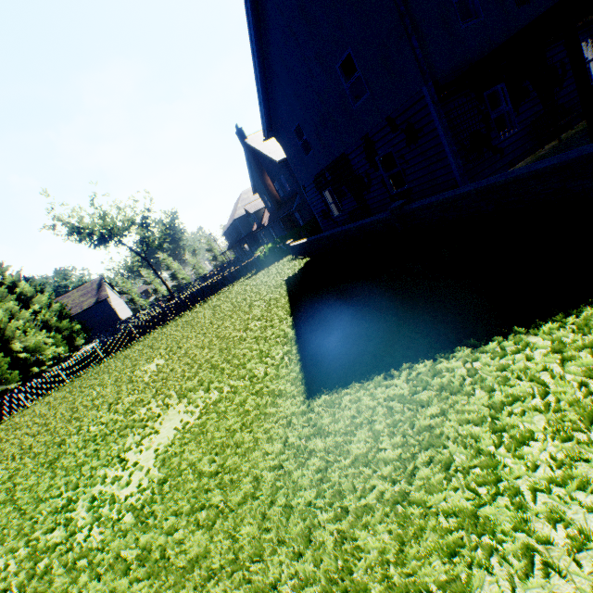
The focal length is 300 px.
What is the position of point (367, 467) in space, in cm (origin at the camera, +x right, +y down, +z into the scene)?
(58, 140, 243)

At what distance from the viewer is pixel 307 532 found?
7.33 feet

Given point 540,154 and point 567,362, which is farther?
point 540,154

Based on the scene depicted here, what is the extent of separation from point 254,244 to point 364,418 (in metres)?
52.6

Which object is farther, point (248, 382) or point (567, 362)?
point (248, 382)

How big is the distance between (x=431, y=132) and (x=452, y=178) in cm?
157

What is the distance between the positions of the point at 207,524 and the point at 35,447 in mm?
9079

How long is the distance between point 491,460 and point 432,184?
10128 mm

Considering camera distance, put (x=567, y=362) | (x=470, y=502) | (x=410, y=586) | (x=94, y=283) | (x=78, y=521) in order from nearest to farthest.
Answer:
(x=410, y=586), (x=470, y=502), (x=567, y=362), (x=78, y=521), (x=94, y=283)

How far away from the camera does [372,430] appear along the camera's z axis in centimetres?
275

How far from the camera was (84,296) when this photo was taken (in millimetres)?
53312

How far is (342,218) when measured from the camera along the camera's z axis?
1614cm

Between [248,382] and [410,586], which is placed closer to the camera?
[410,586]

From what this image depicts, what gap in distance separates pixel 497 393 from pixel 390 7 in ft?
34.6

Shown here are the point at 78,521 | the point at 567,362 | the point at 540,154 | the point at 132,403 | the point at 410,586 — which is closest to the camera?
the point at 410,586

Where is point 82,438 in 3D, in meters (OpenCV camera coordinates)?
(-5.03, 3.35, 6.99)

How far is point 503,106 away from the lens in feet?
33.1

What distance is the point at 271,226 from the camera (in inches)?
1490

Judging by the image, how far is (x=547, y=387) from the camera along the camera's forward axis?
90.3 inches

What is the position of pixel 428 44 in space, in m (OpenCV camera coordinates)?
(3.80, -7.26, 8.53)

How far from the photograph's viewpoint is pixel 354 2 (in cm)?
901

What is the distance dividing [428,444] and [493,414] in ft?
1.81

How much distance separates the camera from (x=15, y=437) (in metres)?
11.5
